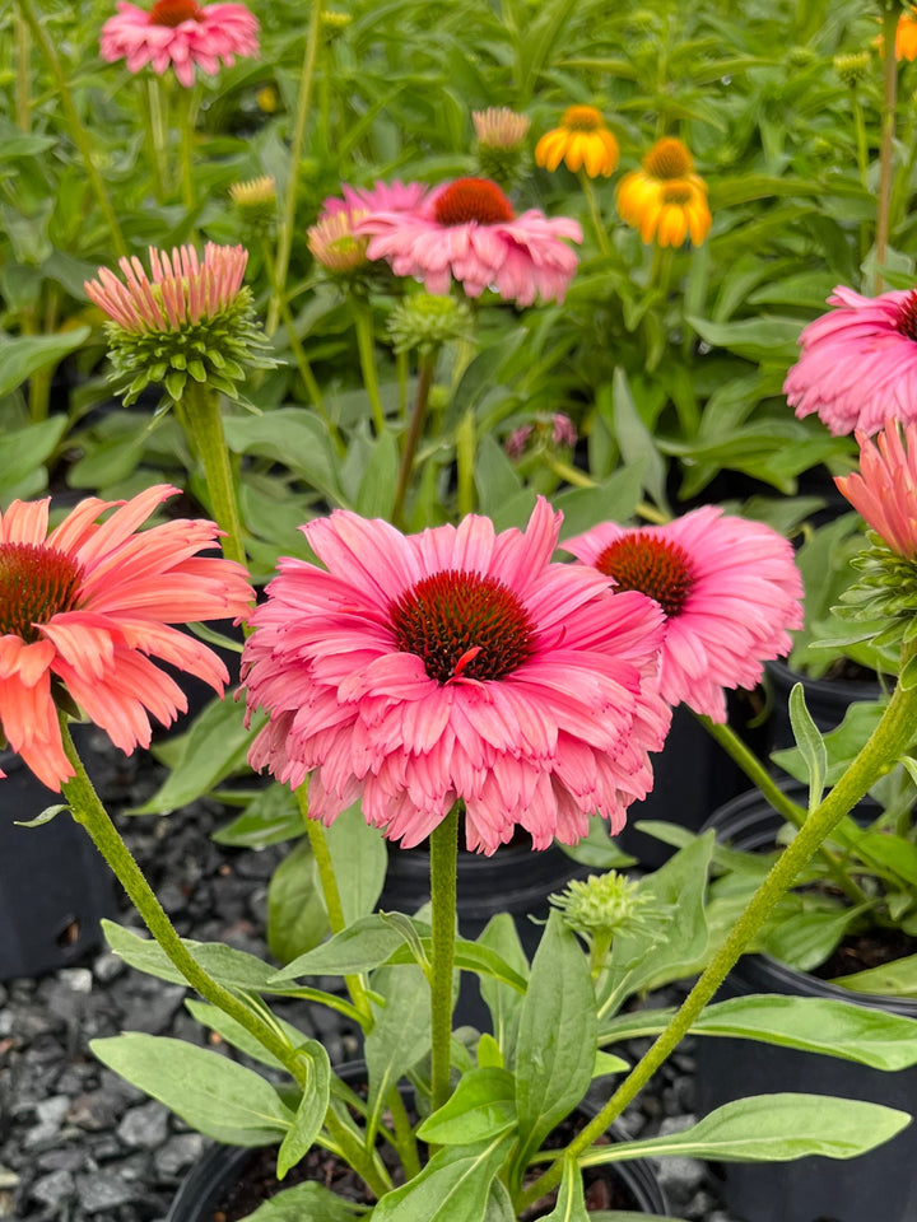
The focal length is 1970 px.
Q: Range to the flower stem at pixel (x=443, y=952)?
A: About 48.2 cm
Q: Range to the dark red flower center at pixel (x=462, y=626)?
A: About 46.1 cm
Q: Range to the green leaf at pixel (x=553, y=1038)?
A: About 52.8 cm
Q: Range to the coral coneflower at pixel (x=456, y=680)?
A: About 44.6 cm
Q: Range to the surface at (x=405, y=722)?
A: About 43.0 cm
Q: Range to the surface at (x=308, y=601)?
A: About 46.4 cm
